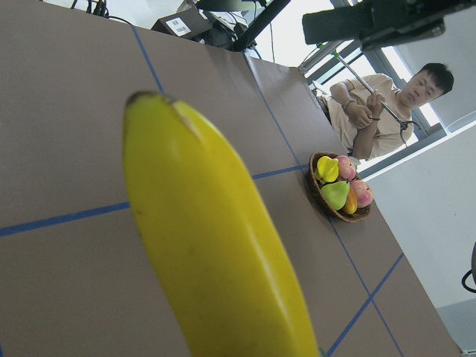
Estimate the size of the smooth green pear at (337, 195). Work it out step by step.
True size ≈ 6.8 cm
Endpoints: (333, 183), (342, 207)
Apparent size = √((342 − 333)² + (207 − 183)²) = 26 px
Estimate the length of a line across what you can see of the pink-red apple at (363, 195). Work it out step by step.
True size ≈ 7.4 cm
Endpoints: (358, 179), (366, 205)
Apparent size = √((366 − 358)² + (205 − 179)²) = 27 px
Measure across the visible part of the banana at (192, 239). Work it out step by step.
True size ≈ 4.5 cm
Endpoints: (149, 259), (265, 207)
Apparent size = √((265 − 149)² + (259 − 207)²) = 127 px
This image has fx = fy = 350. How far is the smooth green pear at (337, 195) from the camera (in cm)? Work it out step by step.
Distance from the camera = focal length × true size / apparent size = 350 × 6.8 / 26 = 91.5 cm
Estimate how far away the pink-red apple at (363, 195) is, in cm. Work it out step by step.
Distance from the camera = focal length × true size / apparent size = 350 × 7.4 / 27 = 95.9 cm
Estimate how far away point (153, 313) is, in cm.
45.7
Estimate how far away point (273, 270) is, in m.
0.117
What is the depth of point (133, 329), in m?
0.430
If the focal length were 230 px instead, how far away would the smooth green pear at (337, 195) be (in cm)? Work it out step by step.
Distance from the camera = focal length × true size / apparent size = 230 × 6.8 / 26 = 60.2 cm
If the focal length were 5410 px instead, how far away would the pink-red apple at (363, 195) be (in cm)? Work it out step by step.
Distance from the camera = focal length × true size / apparent size = 5410 × 7.4 / 27 = 1482.7 cm
